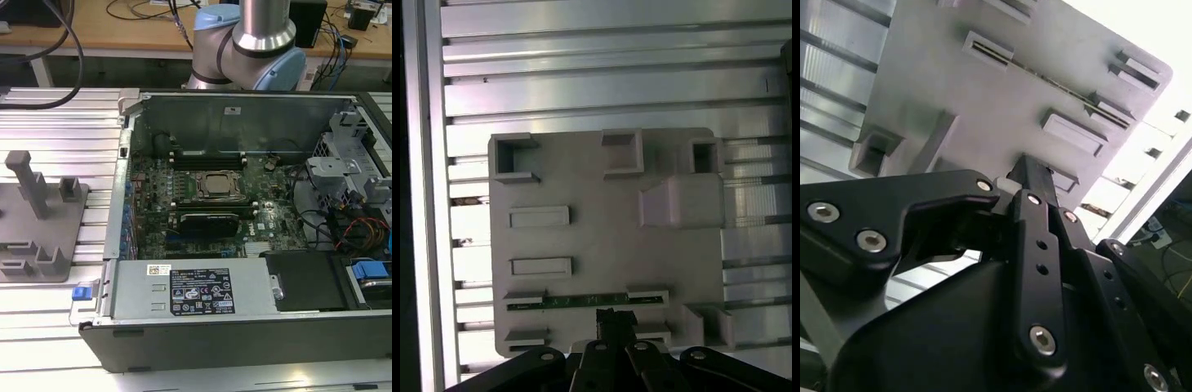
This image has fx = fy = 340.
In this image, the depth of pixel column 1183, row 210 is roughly 124 centimeters.
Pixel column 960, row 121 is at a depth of 30 centimeters.
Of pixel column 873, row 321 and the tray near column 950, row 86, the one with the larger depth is the tray near column 950, row 86.
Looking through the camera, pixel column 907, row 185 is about 10 centimeters away.
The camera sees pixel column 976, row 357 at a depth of 6 centimeters.
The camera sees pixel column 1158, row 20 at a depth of 25 centimeters.
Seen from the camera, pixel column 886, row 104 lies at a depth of 29 centimeters.
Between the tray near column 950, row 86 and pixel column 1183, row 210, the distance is 122 centimeters.
